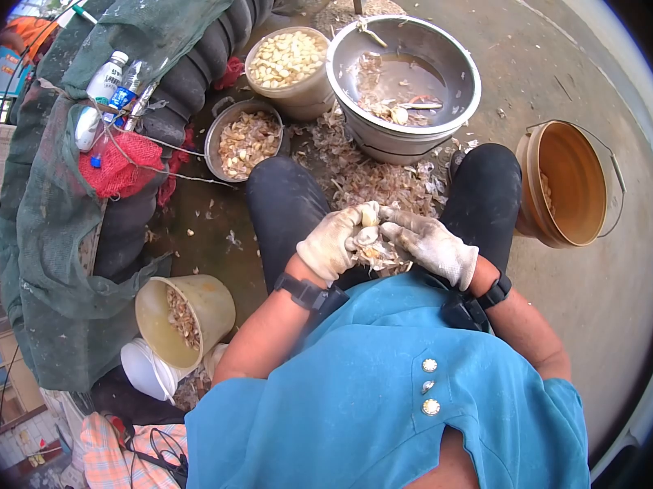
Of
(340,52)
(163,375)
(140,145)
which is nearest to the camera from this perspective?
(140,145)

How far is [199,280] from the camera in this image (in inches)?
30.53

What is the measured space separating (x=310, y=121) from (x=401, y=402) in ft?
2.773

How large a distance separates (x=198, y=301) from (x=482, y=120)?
1133 millimetres

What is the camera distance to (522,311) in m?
0.234

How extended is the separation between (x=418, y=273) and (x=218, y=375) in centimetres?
33.0

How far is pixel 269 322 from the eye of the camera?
31.1cm

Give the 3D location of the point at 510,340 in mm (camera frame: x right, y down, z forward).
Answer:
(238, 120, 240)

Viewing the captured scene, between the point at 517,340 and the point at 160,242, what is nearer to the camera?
the point at 517,340

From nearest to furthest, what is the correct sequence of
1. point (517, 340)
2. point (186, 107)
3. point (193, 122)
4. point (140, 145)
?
point (517, 340) → point (140, 145) → point (186, 107) → point (193, 122)

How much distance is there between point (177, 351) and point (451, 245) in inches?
40.47

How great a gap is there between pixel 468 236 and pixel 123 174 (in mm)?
633

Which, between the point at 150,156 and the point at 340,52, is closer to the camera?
the point at 150,156

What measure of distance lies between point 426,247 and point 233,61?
40.53 inches

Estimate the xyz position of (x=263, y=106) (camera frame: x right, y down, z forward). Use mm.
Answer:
(-193, -435, 681)

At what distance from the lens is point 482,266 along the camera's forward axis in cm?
26.3

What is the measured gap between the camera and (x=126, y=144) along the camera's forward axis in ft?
1.067

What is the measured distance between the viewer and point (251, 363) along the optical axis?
0.291 meters

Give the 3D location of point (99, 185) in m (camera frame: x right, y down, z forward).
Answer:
(-0.427, -0.116, 0.316)

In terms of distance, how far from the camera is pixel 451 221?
1.250 ft

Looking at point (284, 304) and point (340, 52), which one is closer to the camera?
point (284, 304)

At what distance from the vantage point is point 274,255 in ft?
1.321

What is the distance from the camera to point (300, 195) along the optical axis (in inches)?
16.01
